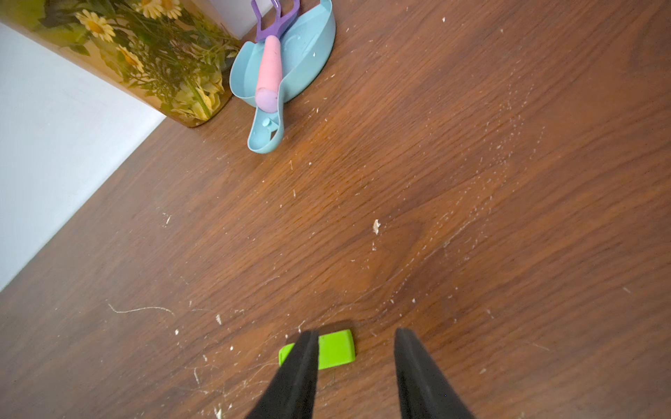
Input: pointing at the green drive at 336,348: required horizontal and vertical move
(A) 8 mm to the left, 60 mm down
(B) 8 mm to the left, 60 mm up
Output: A
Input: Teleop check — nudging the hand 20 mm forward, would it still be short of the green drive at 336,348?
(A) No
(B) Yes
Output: B
